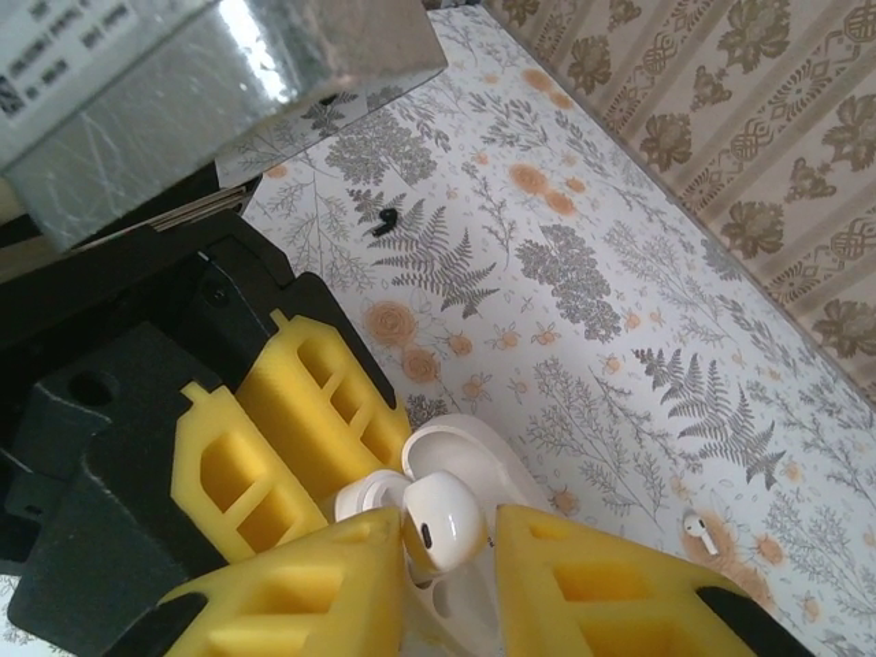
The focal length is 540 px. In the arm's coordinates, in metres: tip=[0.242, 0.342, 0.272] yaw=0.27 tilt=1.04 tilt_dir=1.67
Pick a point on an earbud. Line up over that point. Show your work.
Earbud: pixel (445, 520)
Spot straight below the gripper: (448, 531)
Error right in the image ≈ -0.002 m
Error up in the image ≈ 0.000 m
Image right, in the arm's axes = (cos(yaw), sin(yaw)) = (cos(0.27), sin(0.27)) = (0.964, 0.267)
Image up, in the arm's axes = (-sin(yaw), cos(yaw)) = (-0.267, 0.964)
Move = error right × image right + error up × image up = -0.002 × (0.964, 0.267) + 0.000 × (-0.267, 0.964) = (-0.002, -0.001) m
New position = tip + move = (0.242, 0.342) + (-0.002, -0.001) = (0.240, 0.341) m
Distance to move = √((-0.002)² + (-0.001)²) = 0.002 m
Lined up already (within 0.02 m)? 0.002 < 0.02, so yes
